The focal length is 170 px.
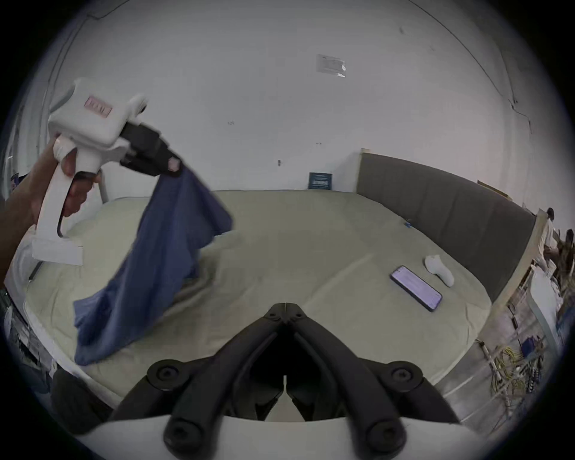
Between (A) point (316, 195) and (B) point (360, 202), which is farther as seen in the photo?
(A) point (316, 195)

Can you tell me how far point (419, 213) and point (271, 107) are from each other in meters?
1.060

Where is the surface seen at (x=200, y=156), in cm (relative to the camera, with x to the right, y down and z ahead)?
(-60.3, -51.4, 101.0)

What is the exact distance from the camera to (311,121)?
100.7 cm

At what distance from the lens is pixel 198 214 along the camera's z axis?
293 millimetres

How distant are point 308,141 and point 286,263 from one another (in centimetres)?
95.0

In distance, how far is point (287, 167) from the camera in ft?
3.754

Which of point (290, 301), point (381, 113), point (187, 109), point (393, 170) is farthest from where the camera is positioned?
point (381, 113)

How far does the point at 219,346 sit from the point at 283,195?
0.883 meters

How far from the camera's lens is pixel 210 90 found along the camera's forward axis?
80.8 cm

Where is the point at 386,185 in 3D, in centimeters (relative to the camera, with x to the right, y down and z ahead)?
(55.1, -24.8, 82.7)

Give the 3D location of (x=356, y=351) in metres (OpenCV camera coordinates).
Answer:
(0.122, 0.215, 0.237)

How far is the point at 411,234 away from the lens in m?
0.571

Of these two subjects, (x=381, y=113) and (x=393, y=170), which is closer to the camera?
(x=393, y=170)

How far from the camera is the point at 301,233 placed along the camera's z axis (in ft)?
1.949

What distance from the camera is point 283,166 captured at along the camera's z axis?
1.138 metres

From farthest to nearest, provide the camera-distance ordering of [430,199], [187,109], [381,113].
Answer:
1. [381,113]
2. [187,109]
3. [430,199]

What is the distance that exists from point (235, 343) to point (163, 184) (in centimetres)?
26.1

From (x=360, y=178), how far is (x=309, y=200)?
0.476m

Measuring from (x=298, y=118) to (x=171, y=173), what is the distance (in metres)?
1.054

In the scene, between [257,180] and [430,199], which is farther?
[257,180]

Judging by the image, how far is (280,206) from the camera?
830mm

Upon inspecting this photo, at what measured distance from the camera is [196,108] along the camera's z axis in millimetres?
850
